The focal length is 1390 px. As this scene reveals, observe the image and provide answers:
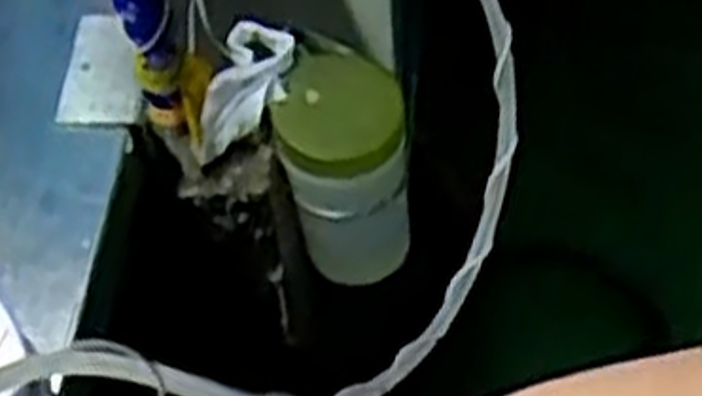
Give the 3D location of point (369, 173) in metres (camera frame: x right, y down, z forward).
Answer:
(0.011, -0.014, 0.794)

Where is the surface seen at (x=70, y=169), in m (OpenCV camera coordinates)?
(-0.148, -0.015, 0.731)

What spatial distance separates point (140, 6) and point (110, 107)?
0.292 feet

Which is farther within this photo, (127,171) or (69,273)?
(127,171)

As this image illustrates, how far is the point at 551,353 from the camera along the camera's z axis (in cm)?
155.8

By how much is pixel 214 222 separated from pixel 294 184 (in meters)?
0.052

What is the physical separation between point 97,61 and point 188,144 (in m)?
0.072

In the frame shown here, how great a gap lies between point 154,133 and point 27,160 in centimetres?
7.0

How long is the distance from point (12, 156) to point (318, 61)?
18.8 cm

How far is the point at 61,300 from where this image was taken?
0.685m

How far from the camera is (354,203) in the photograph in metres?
0.809

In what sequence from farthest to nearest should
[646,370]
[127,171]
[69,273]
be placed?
[127,171] > [69,273] > [646,370]

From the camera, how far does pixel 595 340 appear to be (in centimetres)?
155.1

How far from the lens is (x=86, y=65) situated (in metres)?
0.776

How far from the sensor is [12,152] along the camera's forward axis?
736 millimetres

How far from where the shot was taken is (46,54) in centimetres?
79.3

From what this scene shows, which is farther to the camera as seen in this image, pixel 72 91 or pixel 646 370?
pixel 72 91

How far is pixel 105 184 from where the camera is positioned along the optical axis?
2.372 feet

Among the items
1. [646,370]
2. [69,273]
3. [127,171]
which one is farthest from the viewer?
[127,171]

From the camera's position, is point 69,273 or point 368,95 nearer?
point 69,273

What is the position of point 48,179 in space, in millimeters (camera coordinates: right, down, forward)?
(-159, -10, 727)

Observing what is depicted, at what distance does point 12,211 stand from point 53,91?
0.304ft

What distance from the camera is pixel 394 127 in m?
0.800
